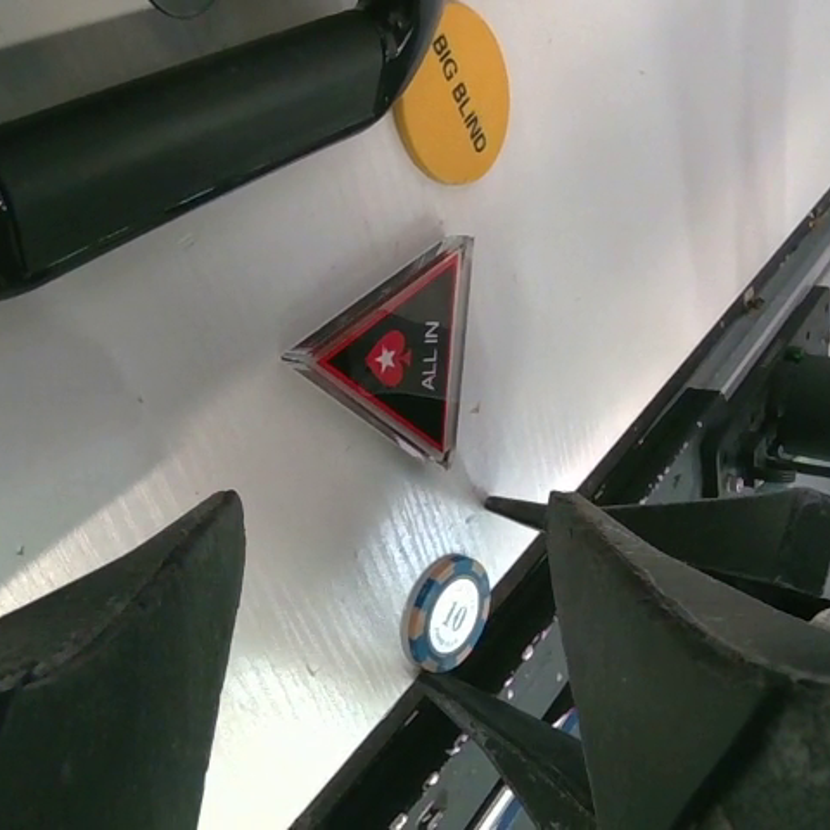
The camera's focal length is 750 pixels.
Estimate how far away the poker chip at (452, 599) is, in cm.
24.8
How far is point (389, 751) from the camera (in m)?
0.27
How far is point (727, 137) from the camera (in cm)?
35.9
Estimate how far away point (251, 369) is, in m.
0.18
